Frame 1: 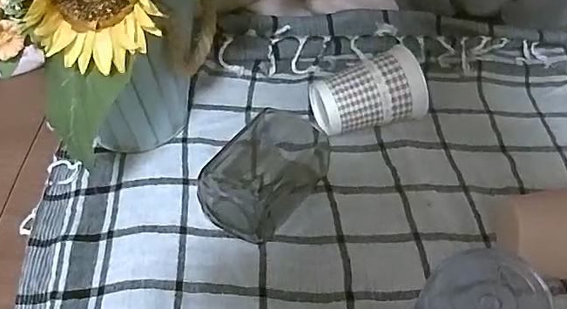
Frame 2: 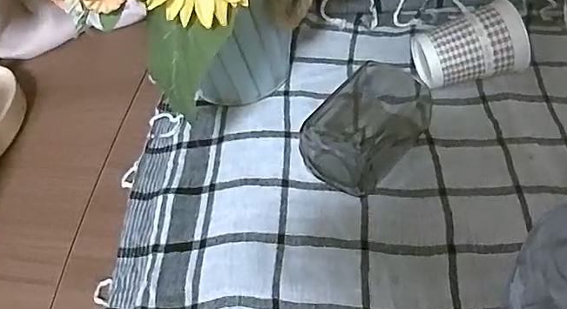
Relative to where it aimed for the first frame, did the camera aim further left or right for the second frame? Left
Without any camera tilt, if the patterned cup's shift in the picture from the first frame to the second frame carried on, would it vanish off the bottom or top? Top
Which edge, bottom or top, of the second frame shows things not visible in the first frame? Bottom
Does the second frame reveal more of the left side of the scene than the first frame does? Yes
